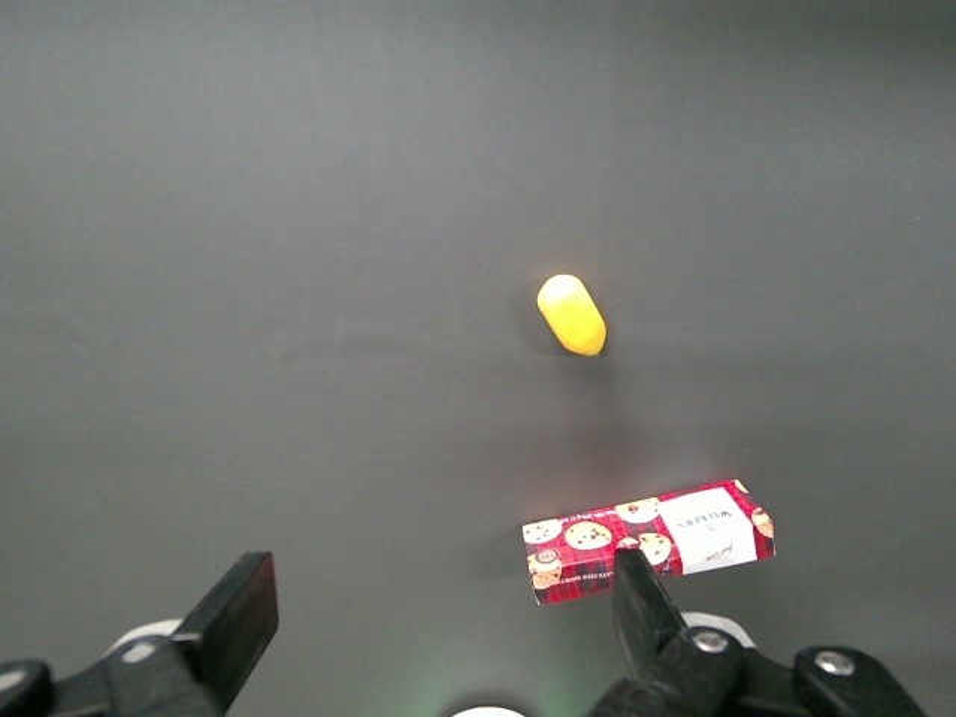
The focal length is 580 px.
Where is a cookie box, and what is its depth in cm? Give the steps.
Pixel: (702, 529)
Edges: (527, 565), (767, 514)
Span in pixels = √((767 − 527)² + (565 − 514)²) = 245 px
True span ≈ 25.6 cm
Distance = focal length × true span ÷ span in pixels = 580 × 25.6 ÷ 245 = 60.6 cm
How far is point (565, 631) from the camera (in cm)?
66.2
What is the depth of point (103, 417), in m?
0.60
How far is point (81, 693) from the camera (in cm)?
9.3
